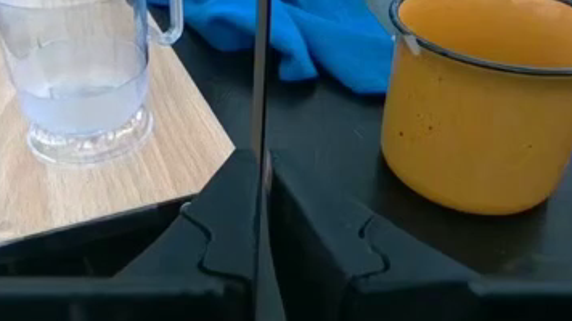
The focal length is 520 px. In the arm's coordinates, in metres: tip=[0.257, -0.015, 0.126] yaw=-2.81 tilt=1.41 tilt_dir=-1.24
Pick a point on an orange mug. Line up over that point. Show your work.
Orange mug: at (452, 142)
Going straight down, the gripper lands: below the image
Error right in the image ≈ 0.111 m
Error up in the image ≈ 0.134 m
Image right, in the arm's axes = (cos(yaw), sin(yaw)) = (cos(-2.81), sin(-2.81)) = (-0.946, -0.326)
Image up, in the arm's axes = (-sin(yaw), cos(yaw)) = (0.326, -0.946)
Move = error right * image right + error up * image up = 0.111 * (-0.946, -0.326) + 0.134 * (0.326, -0.946) = (-0.061, -0.163) m
Target = tip + move = (0.257, -0.015) + (-0.061, -0.163) = (0.196, -0.178) m
Length of the move = sqrt((-0.061)^2 + (-0.163)^2) = 0.174 m
Already lined up (within 0.02 m)? 0.174 >= 0.02, so no
